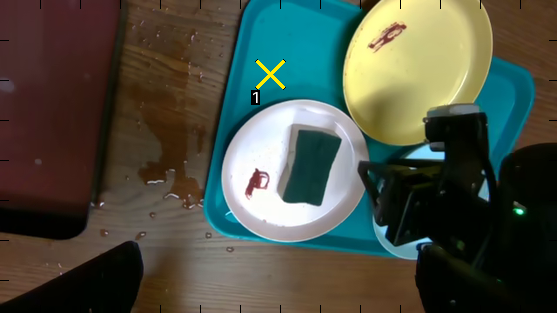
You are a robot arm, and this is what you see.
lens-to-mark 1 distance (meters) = 0.326
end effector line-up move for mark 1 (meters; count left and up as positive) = [0.011, 0.015]
